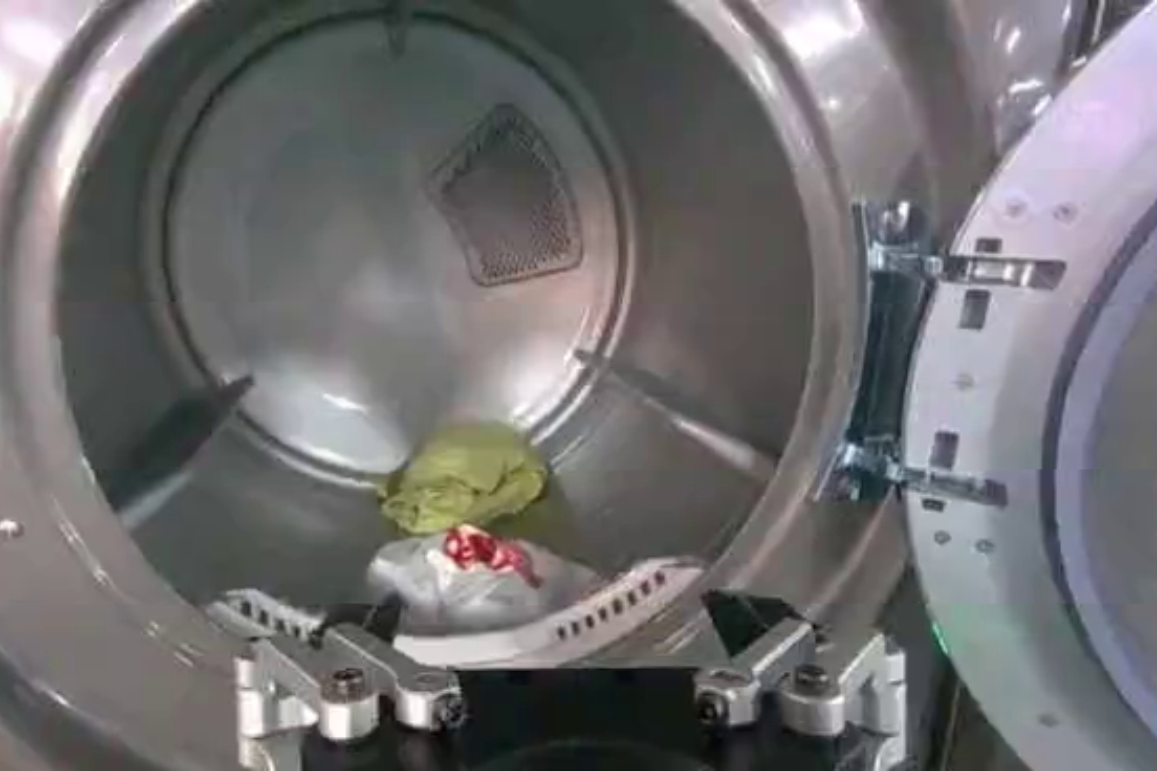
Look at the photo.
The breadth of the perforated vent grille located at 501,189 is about 21 mm.
